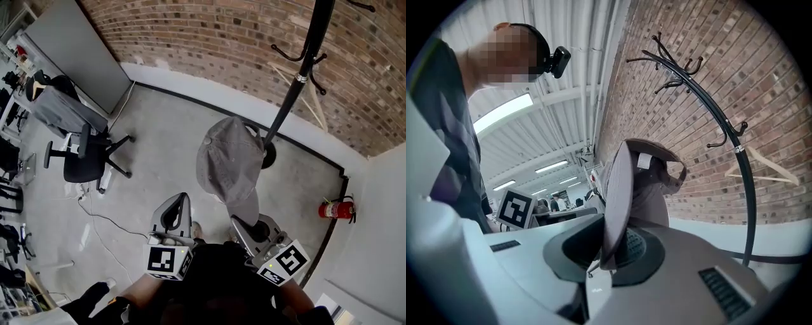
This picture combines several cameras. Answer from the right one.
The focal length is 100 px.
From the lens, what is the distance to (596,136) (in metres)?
2.951

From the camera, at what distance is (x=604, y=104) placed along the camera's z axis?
5.953ft

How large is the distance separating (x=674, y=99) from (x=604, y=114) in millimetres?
1641

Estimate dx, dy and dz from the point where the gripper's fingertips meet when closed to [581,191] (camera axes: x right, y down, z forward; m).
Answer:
(-1.345, 1.335, 4.611)

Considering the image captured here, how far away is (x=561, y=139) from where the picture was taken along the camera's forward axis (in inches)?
111.21

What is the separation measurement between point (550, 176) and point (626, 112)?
4.542 m

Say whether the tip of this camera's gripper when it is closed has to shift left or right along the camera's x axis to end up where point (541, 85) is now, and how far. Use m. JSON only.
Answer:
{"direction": "left", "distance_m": 1.128}

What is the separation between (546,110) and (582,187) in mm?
3950

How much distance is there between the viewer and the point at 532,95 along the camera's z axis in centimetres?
121.7

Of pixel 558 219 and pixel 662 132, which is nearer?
pixel 558 219

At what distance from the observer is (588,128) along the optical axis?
2490mm

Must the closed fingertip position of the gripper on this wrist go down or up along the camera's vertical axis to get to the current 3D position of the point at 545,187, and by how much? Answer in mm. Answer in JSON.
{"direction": "down", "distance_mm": 1165}

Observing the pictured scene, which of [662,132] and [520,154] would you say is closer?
[662,132]

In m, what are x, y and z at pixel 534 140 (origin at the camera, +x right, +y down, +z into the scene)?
(-2.040, -0.694, 2.248)

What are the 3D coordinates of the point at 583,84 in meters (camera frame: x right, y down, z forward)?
(-0.374, -1.232, 1.187)

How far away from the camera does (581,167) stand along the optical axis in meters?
4.653

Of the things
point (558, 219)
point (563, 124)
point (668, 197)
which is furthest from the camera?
point (563, 124)

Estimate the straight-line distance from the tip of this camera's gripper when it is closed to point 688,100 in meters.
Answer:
0.931

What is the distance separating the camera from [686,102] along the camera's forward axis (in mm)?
550

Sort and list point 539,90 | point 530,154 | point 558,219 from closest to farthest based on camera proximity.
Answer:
point 558,219 < point 539,90 < point 530,154

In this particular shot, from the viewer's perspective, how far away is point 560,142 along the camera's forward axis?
2.868 m

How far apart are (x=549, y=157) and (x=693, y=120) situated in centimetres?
379.2

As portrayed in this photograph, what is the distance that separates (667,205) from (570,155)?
3.805 meters

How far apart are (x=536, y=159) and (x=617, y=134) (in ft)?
10.063

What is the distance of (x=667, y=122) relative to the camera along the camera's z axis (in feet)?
2.575

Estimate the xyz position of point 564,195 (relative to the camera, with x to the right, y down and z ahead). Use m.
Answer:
(-2.259, 1.572, 4.613)

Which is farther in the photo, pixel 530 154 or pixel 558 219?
pixel 530 154
